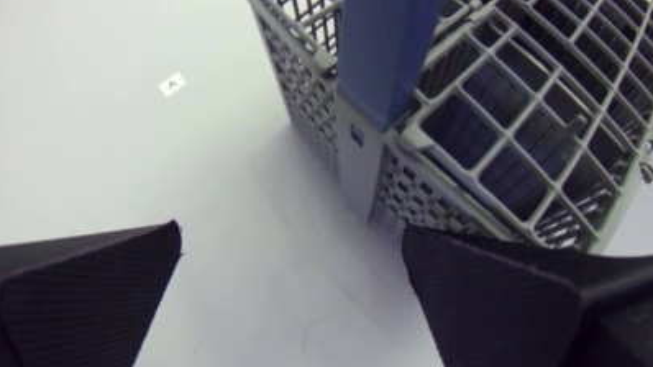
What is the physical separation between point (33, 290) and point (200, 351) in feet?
0.541

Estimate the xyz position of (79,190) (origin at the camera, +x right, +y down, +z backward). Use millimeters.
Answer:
(-173, 10, -221)

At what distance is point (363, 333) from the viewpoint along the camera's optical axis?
0.188 metres

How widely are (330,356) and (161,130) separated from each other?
0.178 m

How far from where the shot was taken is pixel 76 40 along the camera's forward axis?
26.9cm

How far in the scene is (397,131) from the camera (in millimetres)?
107

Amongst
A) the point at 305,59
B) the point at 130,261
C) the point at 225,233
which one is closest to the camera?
the point at 130,261

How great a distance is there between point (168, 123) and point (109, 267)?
0.188 m

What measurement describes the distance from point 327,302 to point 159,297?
0.118 meters

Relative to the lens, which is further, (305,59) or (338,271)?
(338,271)

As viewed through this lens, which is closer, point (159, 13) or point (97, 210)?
point (97, 210)

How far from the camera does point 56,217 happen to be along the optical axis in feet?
0.706

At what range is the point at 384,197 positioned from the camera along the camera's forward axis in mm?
151

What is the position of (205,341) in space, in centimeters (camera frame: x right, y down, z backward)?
(-6.5, 9.1, -18.9)

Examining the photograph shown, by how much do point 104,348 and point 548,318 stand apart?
83mm

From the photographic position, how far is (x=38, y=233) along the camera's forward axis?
21.1 centimetres

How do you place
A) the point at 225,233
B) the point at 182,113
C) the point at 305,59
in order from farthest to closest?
the point at 182,113, the point at 225,233, the point at 305,59

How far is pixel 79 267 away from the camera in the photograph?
0.186 feet

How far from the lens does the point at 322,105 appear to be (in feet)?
0.467

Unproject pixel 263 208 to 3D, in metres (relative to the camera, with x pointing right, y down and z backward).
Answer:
(-0.036, 0.015, -0.213)

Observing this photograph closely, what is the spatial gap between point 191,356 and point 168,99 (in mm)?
172

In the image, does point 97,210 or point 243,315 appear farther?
point 97,210

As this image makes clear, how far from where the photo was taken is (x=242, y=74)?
0.243 m
